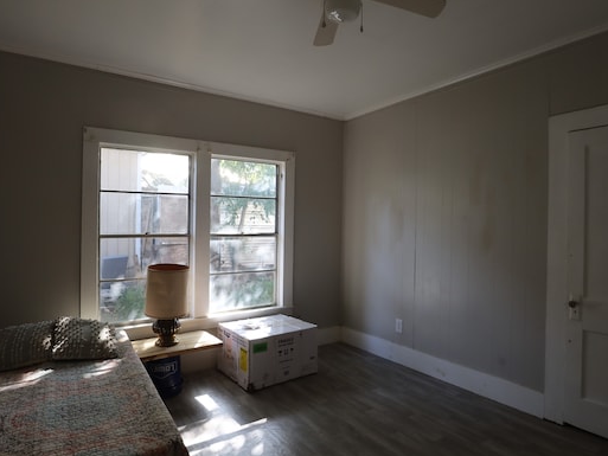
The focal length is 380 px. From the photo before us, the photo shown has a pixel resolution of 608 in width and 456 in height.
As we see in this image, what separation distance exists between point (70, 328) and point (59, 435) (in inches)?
44.0

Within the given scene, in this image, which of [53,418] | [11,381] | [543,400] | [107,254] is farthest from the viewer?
[107,254]

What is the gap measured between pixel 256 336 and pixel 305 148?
2111 mm

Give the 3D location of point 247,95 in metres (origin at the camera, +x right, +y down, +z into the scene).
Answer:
(-0.56, -1.31, 3.76)

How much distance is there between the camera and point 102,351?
248 cm

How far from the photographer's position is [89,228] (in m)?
3.04

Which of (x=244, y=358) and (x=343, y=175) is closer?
(x=244, y=358)

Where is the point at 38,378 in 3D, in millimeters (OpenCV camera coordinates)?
(-1515, 859, 2179)

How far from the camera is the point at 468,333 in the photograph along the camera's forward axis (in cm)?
318

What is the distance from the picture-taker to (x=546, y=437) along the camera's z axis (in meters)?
2.44

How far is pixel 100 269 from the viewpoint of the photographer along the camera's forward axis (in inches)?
124

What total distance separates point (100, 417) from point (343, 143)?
143 inches

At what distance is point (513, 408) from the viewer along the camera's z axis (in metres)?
2.84

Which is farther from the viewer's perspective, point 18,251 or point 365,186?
point 365,186

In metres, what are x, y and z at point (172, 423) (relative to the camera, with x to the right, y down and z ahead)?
(-0.60, 0.89, 1.72)

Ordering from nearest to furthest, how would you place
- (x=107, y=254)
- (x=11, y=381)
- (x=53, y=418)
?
(x=53, y=418) → (x=11, y=381) → (x=107, y=254)

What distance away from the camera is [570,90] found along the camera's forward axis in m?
2.60

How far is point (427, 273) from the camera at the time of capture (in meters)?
3.52

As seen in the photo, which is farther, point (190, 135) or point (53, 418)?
point (190, 135)

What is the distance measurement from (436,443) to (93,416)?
6.54 feet

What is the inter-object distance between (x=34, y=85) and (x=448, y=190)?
11.2 feet

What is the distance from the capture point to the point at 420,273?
3590 mm

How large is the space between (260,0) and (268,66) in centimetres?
91
